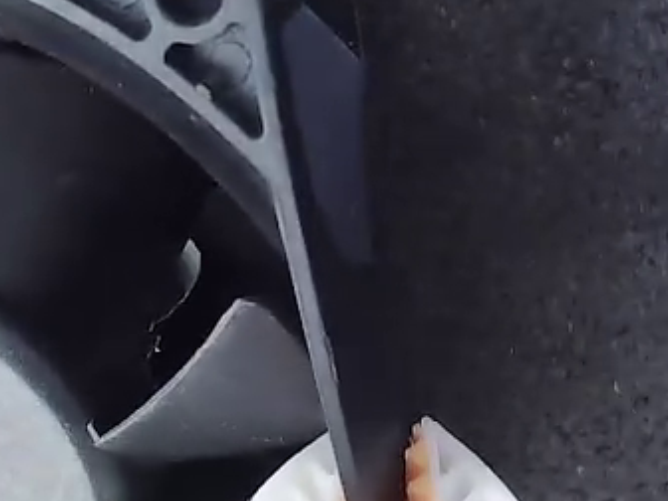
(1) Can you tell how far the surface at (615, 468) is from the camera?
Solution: 12.4 centimeters from the camera.
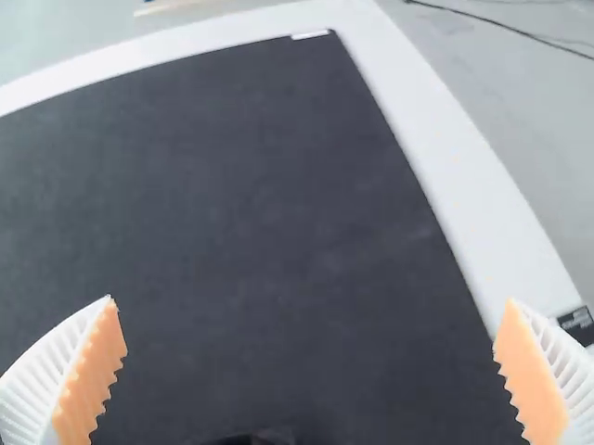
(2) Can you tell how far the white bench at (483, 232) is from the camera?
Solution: 55.5 centimeters from the camera.
